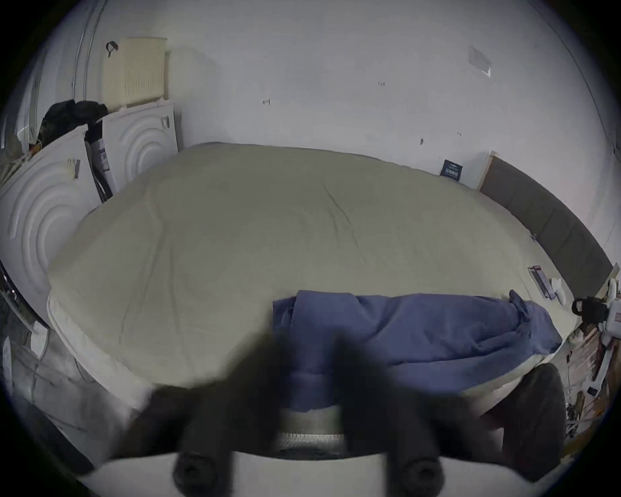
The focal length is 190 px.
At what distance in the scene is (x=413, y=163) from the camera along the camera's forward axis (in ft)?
3.429

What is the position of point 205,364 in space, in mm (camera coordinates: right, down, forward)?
(-129, 141, 180)

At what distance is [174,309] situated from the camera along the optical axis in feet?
0.734

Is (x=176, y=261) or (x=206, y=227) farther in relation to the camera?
(x=206, y=227)

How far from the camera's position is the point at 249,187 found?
1.645 feet

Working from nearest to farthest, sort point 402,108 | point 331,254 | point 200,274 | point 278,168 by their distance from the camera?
point 200,274, point 331,254, point 278,168, point 402,108

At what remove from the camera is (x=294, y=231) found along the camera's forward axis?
371 mm

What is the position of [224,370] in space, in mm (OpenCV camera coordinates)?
(-102, 144, 180)

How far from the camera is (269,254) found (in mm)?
322

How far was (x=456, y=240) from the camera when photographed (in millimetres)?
425

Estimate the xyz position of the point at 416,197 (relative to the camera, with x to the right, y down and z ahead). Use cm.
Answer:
(38.2, -18.4, 60.0)

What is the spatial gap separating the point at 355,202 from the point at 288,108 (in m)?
0.826

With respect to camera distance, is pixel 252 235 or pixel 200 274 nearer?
pixel 200 274

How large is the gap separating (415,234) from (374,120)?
2.875 feet

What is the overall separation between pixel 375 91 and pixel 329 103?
27.9cm

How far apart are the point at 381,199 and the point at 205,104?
1.205 m

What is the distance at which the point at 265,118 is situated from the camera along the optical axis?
93.7 centimetres

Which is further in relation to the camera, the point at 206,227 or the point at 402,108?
the point at 402,108

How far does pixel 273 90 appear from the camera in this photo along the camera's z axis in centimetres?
82.3

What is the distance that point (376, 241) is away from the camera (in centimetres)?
37.4

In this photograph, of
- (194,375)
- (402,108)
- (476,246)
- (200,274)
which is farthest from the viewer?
(402,108)

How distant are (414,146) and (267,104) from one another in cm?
93.6

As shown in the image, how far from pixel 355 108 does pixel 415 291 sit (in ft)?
3.446
